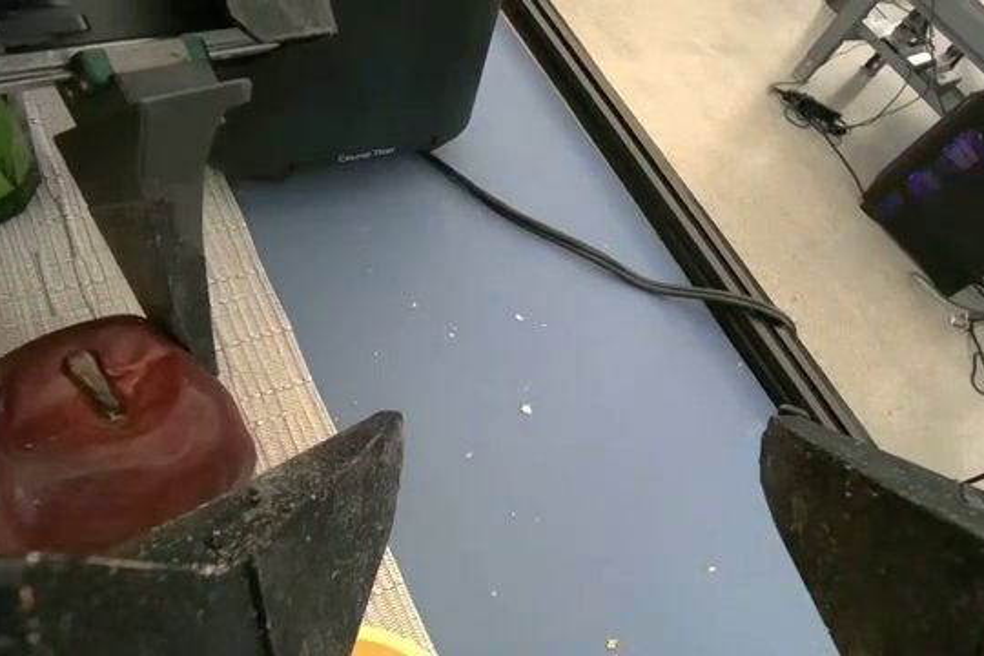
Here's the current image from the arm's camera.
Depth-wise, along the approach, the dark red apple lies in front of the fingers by 24 mm.
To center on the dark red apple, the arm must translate left.
